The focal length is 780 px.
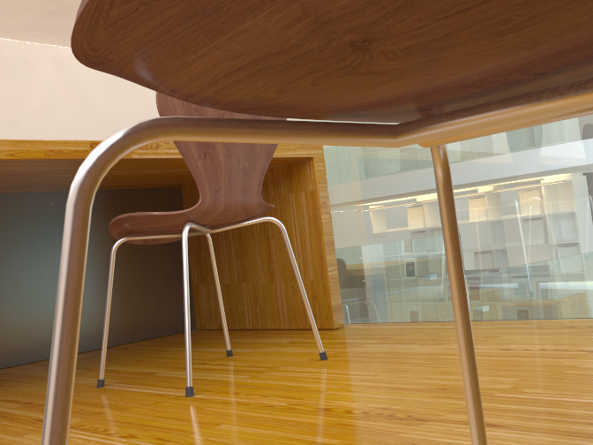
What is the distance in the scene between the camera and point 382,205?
8.23 feet

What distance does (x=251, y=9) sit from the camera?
0.84 feet

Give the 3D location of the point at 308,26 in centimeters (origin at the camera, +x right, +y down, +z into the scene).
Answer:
(0, -7, 26)

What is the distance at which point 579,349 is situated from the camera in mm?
1665

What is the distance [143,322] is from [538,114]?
8.66ft

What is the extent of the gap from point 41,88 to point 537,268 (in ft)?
24.9

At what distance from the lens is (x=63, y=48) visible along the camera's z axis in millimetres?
8938

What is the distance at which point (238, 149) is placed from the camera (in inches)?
71.2

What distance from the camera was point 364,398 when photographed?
4.63 feet

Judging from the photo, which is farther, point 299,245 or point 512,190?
point 299,245

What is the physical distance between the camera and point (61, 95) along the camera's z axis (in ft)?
29.1

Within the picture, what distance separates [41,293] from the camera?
2.60 meters

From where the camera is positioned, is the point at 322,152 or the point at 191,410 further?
the point at 322,152

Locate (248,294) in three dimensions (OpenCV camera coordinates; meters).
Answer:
(-0.17, 0.26, 2.80)

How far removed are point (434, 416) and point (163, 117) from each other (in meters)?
0.96

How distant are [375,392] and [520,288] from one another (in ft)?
3.01

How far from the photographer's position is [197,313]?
9.91 ft

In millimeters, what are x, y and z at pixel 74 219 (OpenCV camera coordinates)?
(-103, -1, 362)

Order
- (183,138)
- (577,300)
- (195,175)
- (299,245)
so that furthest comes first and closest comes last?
(299,245)
(577,300)
(195,175)
(183,138)

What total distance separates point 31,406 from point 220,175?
659 mm

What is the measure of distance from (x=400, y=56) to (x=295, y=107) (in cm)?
8

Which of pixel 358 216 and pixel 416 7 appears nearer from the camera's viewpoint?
pixel 416 7

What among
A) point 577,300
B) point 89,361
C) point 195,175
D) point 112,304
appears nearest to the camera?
point 195,175
